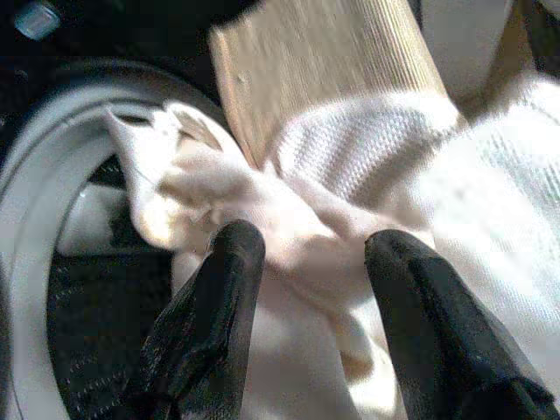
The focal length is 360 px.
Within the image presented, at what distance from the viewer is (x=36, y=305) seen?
391mm

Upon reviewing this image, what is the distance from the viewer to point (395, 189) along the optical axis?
0.391 ft

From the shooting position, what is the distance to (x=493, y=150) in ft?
0.368

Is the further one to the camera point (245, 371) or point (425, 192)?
point (425, 192)

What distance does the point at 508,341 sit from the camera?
2.42 inches

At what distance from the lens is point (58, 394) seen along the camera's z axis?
1.329 ft

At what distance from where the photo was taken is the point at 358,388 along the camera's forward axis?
10.2 centimetres

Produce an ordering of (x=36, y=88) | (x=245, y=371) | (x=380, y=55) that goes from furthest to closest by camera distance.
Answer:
1. (x=36, y=88)
2. (x=380, y=55)
3. (x=245, y=371)

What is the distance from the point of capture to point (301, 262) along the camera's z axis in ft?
0.372

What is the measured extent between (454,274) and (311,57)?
133 millimetres

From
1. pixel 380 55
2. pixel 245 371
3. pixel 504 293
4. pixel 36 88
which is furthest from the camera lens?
pixel 36 88

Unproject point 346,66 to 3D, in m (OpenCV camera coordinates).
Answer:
(0.029, -0.064, 0.159)

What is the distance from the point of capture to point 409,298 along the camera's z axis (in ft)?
0.240

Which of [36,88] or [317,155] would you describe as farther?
[36,88]

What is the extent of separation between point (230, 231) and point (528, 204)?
0.090 meters

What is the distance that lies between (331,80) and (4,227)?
13.36 inches

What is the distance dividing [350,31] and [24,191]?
1.176ft

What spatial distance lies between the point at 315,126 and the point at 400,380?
106 mm

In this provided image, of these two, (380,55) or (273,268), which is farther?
(380,55)

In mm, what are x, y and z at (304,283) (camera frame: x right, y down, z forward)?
(7, 23, 112)

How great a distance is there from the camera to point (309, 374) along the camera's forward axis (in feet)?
0.350

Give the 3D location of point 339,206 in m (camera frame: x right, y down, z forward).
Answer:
(0.020, -0.001, 0.128)

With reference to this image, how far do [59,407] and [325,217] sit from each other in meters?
0.440
